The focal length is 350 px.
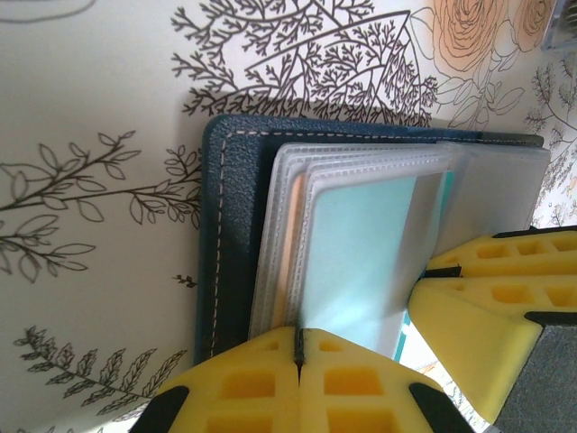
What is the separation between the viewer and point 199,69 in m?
0.07

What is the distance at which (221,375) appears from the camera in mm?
70

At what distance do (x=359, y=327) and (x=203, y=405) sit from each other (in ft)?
0.20

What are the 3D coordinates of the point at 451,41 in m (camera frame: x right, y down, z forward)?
(0.048, -0.053, 0.104)

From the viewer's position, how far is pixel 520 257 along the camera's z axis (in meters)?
0.12

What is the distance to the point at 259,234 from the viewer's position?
8.1 cm

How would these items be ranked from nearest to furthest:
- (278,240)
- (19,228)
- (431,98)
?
(19,228), (278,240), (431,98)

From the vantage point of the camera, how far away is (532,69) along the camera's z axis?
0.452 feet

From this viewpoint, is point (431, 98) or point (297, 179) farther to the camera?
point (431, 98)

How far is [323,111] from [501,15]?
79 millimetres

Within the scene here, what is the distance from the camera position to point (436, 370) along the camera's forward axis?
192mm

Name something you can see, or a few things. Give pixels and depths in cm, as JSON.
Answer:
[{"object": "card holder", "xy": [230, 225], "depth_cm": 7.6}]

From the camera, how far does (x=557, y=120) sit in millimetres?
170

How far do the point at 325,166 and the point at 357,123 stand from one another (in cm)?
1.9

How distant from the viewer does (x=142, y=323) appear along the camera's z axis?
0.08m

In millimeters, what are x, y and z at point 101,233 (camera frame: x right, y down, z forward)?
(-36, 3, 65)

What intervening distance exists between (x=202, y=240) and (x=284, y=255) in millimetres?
19
